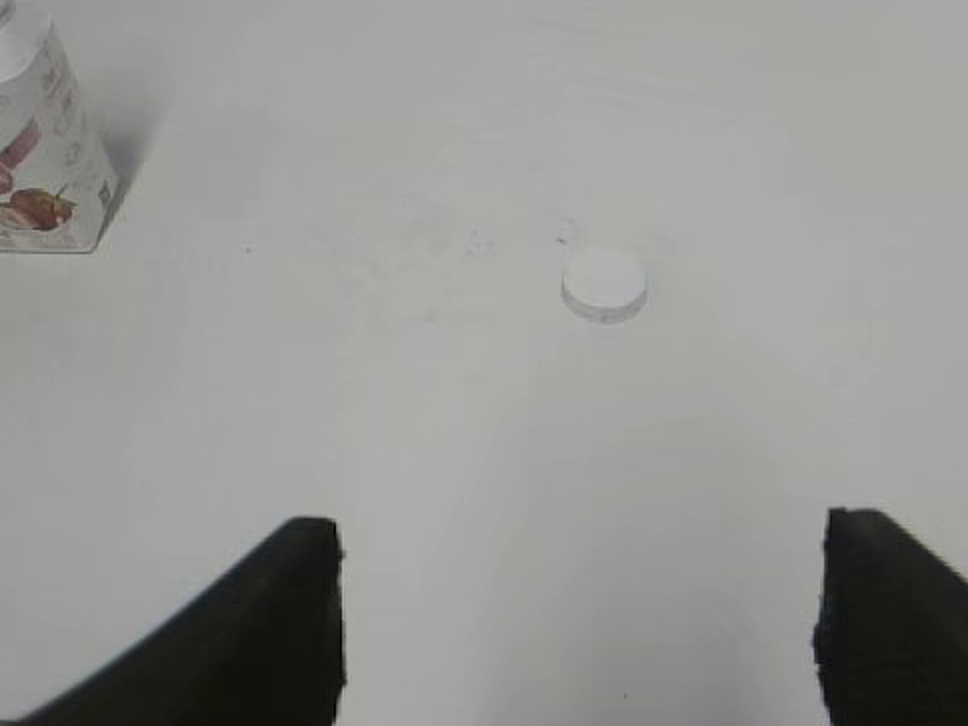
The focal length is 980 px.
In the approach direction, what's the distance between the fingertips and the bottle near (23,137)? (in millimeters) Tell me briefly. Roughly 303 millimeters.
How far should I advance the hand so its fingertips are level with the cap near (605,285)? (in millimeters) Tell me briefly. About 321 millimeters along the axis.
Which way, and how far, should the hand shift sideways to be centered on the bottle near (23,137)? (in millimeters) Tell me briefly. It's 218 millimeters to the left.
Does the cap near (605,285) appear on the left or right relative to the tool tip? Tell me briefly. Right, no doubt.
